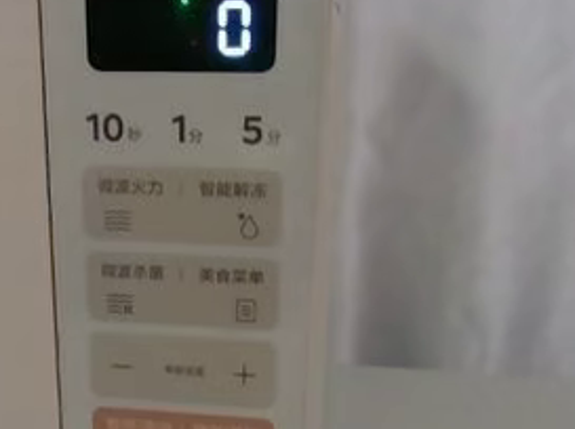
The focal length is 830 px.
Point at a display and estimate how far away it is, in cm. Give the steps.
Location: (148, 24)
Edges: (87, 27), (274, 27)
Size in pixels = 274 - 87 = 187 px
Real size ≈ 5.2 cm
Depth = focal length × real size / size in pixels = 830 × 5.2 / 187 = 23.1 cm
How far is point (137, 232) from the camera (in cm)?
24.8
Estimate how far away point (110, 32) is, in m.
0.231
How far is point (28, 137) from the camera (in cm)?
24.5
